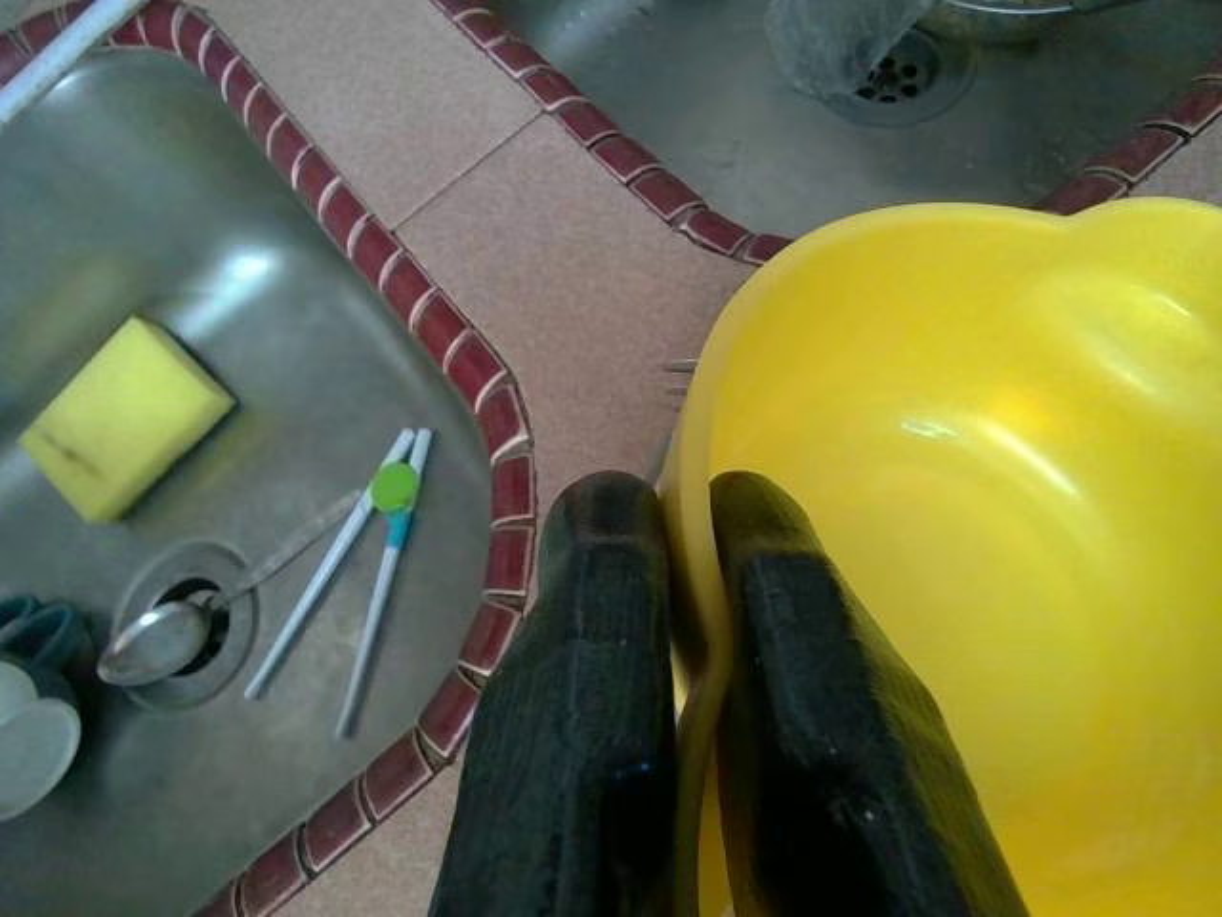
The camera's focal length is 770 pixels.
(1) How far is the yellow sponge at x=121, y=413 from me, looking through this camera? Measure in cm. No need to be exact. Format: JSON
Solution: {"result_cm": 40}
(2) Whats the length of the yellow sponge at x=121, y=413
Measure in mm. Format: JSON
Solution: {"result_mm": 97}
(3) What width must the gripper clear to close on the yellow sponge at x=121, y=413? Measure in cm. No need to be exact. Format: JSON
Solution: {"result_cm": 7}
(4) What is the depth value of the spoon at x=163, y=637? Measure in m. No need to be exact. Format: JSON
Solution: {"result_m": 0.39}
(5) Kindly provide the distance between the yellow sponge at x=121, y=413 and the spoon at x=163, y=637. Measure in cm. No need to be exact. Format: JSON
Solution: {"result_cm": 12}
